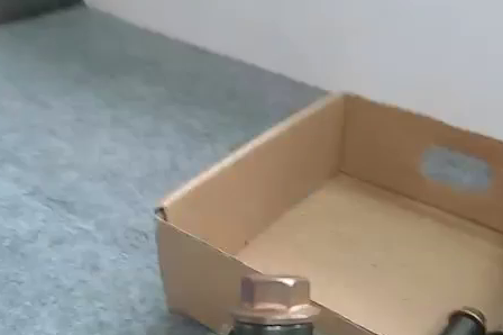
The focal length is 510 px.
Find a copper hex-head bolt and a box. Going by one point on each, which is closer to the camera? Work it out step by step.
Copper hex-head bolt: pixel (272, 299), depth ≈ 11.5 cm
Box: pixel (411, 217), depth ≈ 35.0 cm
Compare the depths: 11.5 < 35.0
Closer: copper hex-head bolt
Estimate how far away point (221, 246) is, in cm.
28.3
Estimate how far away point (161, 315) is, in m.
0.271
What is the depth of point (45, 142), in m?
0.394
